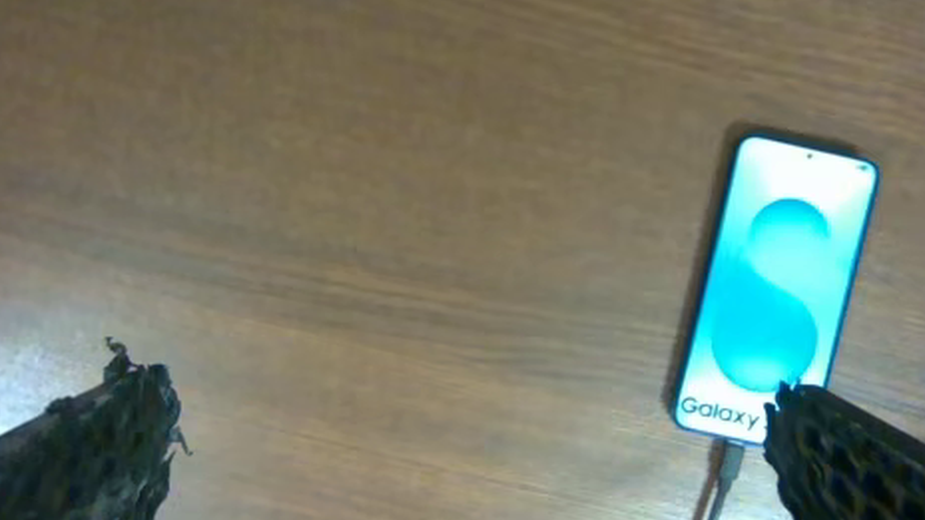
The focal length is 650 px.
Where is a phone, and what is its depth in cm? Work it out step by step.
Position in the image: (800, 186)
Opposite edges: (739, 439), (811, 147)
Apparent size = sqrt((811 - 739)^2 + (439 - 147)^2) = 301 px
Real size ≈ 15.7 cm
Depth = focal length * real size / apparent size = 650 * 15.7 / 301 = 33.9 cm
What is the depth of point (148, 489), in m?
0.090
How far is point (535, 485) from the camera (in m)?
0.346
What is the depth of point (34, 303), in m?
0.337
